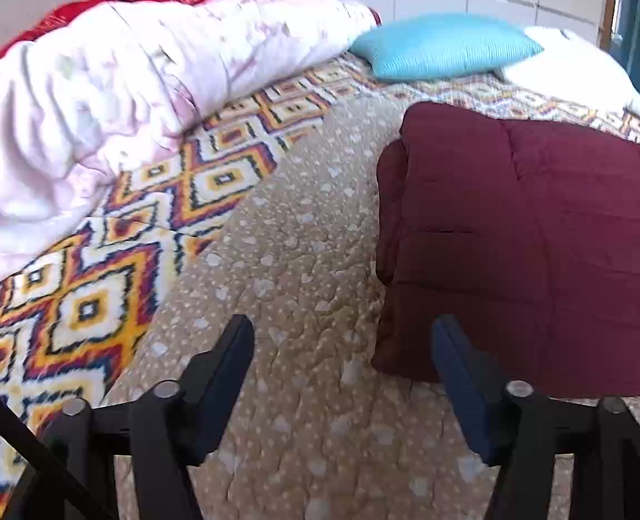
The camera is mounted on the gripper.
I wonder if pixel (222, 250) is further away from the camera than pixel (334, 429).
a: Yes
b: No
a
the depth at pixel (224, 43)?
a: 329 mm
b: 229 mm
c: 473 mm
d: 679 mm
c
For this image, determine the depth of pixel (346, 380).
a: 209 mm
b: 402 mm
a
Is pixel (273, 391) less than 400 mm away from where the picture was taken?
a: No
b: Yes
b
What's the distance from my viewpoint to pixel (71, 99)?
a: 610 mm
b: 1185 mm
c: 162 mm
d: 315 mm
d
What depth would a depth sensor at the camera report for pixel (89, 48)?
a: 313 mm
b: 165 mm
a
